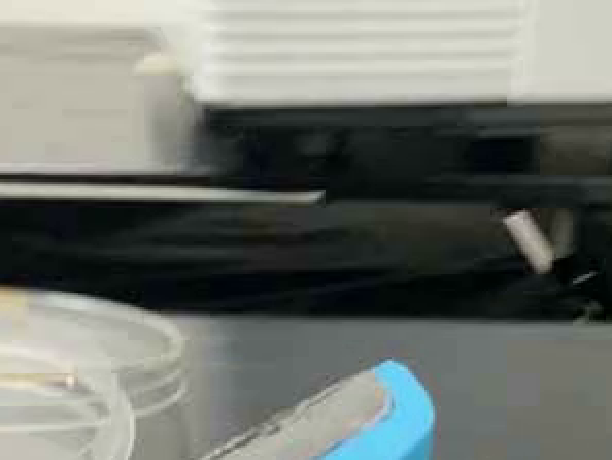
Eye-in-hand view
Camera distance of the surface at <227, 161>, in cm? It's about 46.5 cm away.
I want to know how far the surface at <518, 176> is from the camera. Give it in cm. About 44.6 cm.
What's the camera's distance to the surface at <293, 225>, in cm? It's 100.7 cm away.
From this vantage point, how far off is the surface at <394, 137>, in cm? 49.8 cm or so.
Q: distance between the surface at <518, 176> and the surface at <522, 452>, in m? About 0.265 m apart.
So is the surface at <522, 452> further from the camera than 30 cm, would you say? nope
